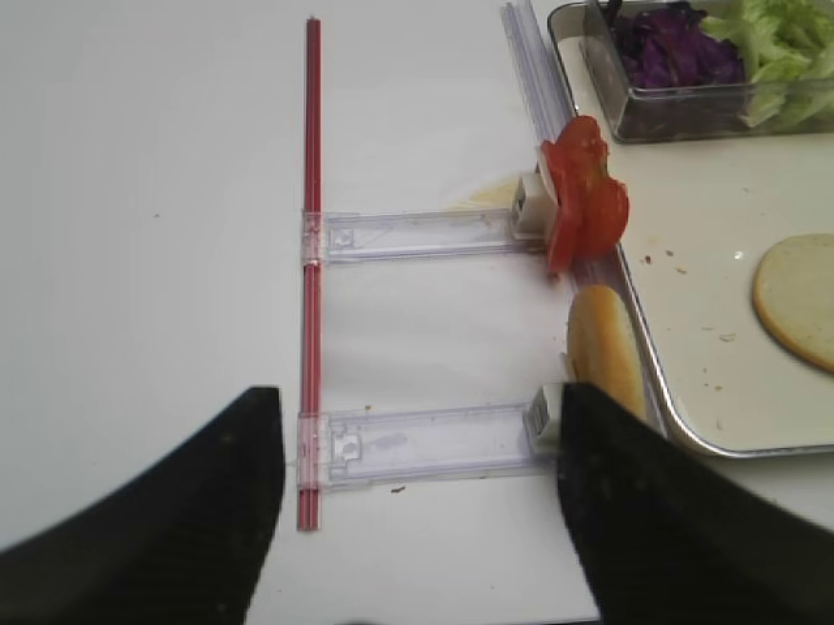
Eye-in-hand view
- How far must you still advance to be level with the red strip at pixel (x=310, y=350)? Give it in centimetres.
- 22.2 centimetres in the pointing direction.
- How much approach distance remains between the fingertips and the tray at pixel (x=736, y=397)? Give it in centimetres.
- Looks like 20.0 centimetres.
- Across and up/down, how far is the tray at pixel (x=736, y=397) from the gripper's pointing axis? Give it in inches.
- It's 6.9 inches right and 4.6 inches down.
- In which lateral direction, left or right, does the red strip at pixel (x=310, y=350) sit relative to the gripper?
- I'd say left.
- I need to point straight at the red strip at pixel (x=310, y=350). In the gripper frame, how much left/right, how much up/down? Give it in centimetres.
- Move 6.0 centimetres left and 9.8 centimetres down.
